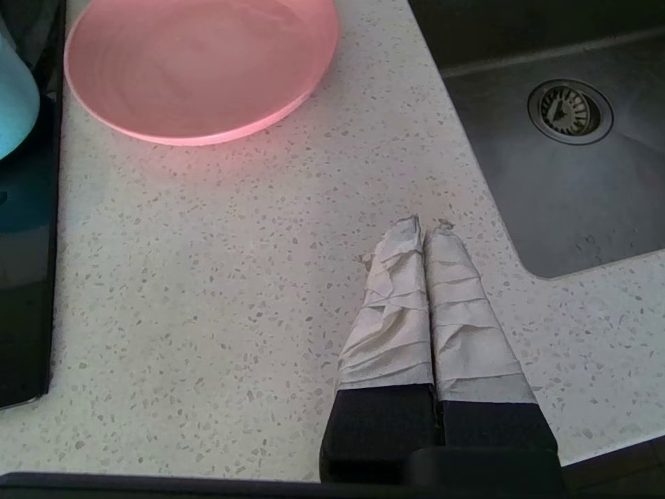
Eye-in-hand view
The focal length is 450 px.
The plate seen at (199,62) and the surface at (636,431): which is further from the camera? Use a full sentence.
From the camera's viewpoint, the farther of the plate seen at (199,62) and the surface at (636,431) is the plate seen at (199,62).
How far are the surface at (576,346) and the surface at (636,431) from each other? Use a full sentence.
The Euclidean distance from the surface at (576,346) to the surface at (636,431) measures 53 millimetres.
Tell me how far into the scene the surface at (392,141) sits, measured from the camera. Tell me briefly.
The surface at (392,141) is at a depth of 327 millimetres.
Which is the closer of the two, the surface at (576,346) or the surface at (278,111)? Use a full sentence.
Between the surface at (576,346) and the surface at (278,111), the one closer to the camera is the surface at (576,346).
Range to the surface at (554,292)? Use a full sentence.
In camera coordinates, the surface at (554,292) has a depth of 266 millimetres.
